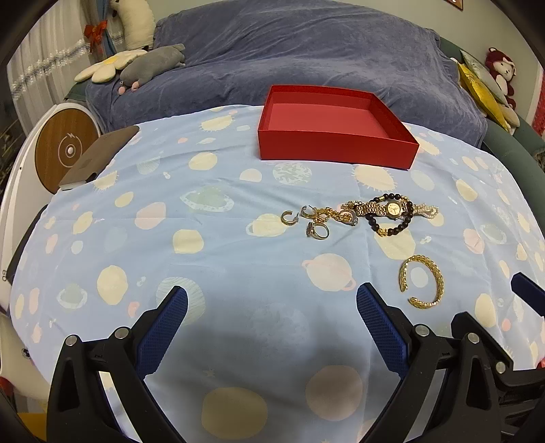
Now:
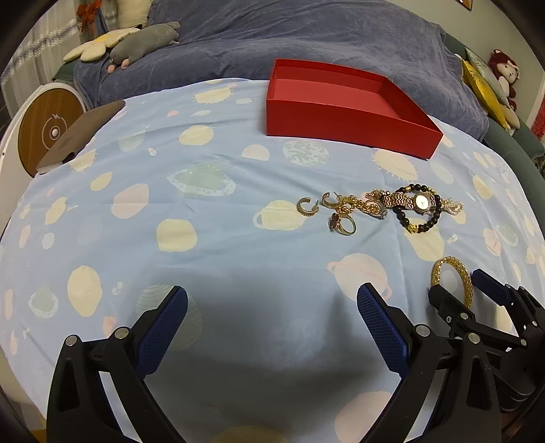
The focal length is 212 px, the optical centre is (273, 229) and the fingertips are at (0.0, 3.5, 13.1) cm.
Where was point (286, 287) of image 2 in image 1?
[268, 279]
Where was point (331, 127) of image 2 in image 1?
[316, 149]
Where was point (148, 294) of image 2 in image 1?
[165, 284]
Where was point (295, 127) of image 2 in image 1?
[285, 152]
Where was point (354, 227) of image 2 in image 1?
[327, 233]
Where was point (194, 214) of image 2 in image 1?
[202, 225]
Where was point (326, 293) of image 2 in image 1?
[299, 284]
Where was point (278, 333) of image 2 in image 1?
[260, 313]
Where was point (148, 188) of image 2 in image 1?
[164, 205]
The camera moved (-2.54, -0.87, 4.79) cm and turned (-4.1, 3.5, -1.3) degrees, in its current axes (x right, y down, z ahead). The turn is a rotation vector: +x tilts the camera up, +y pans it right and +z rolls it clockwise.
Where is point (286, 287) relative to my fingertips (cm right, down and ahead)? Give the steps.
Match in image 1: (268, 279)
Lens distortion: small
With the camera's turn undone = (268, 279) rotated by (4.1, -3.5, 1.3) degrees = (254, 263)
Disparity in x = 254 - 286 = -32 px
Pixels from centre = 254 - 273 = -19 px
Depth = (focal length * move right - pixels from centre * move ahead) / disparity = (212 * (-2.54) - (-19) * 4.79) / (-32) = (-538.48 - (-91.01)) / (-32) = -447.47 / (-32) = 14.0 cm
Right of the camera = (x - centre x) * depth / focal length = (286 - 273) * 14.0 / 212 = 0.9 cm
Down from the camera = (y - centre y) * depth / focal length = (287 - 229) * 14.0 / 212 = 3.8 cm
From the fingertips = (right, down, depth) - fingertips = (0.9, 3.8, 14.0) - (0.0, 3.5, 13.1) = (0.9, 0.3, 0.9) cm
Would the fingertips close on that exact spot? maybe
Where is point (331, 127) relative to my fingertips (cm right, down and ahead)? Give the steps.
Match in image 1: (316, 149)
Lens distortion: too large to triangulate
Depth by eye ≈ 21.9 cm
Right of the camera ≈ 6.7 cm
Down from the camera ≈ -11.8 cm
From the fingertips = (right, down, depth) - fingertips = (6.7, -11.8, 21.9) - (0.0, 3.5, 13.1) = (6.7, -15.3, 8.8) cm
Would the fingertips close on that exact spot? no
